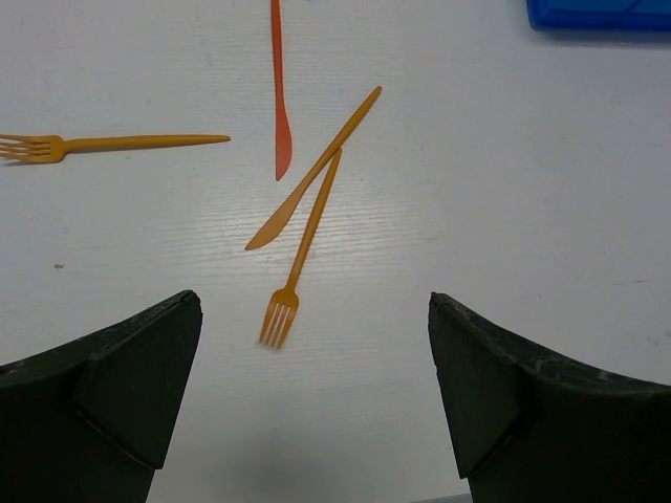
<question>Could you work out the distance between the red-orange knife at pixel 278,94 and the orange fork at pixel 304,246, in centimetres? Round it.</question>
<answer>They're about 14 cm apart.</answer>
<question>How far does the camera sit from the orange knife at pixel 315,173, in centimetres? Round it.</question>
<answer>The camera is 35 cm from the orange knife at pixel 315,173.</answer>
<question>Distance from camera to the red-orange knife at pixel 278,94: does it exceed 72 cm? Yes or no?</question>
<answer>No</answer>
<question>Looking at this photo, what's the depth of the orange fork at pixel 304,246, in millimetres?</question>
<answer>The camera is 341 mm from the orange fork at pixel 304,246.</answer>
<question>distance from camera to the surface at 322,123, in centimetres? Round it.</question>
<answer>36 cm from the camera.</answer>
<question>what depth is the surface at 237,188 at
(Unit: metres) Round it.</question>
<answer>About 0.34 m from the camera.</answer>
